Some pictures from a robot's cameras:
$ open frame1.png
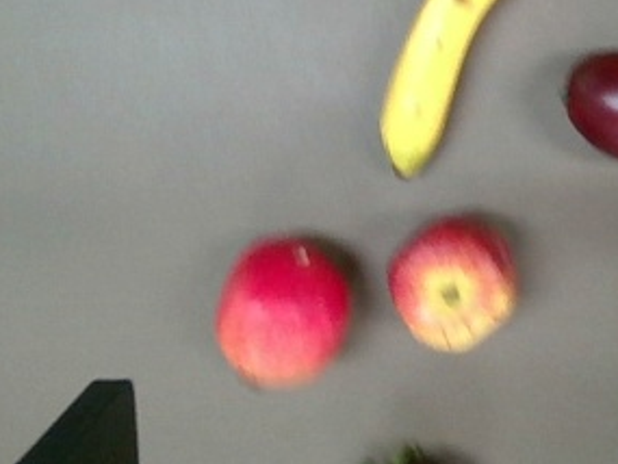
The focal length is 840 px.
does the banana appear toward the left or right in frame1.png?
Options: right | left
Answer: right
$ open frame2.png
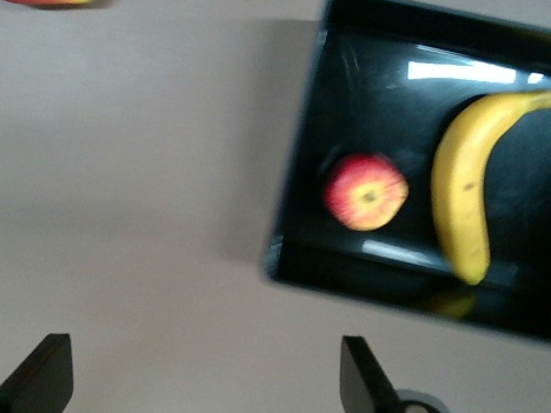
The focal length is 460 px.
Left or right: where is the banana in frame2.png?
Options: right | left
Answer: right
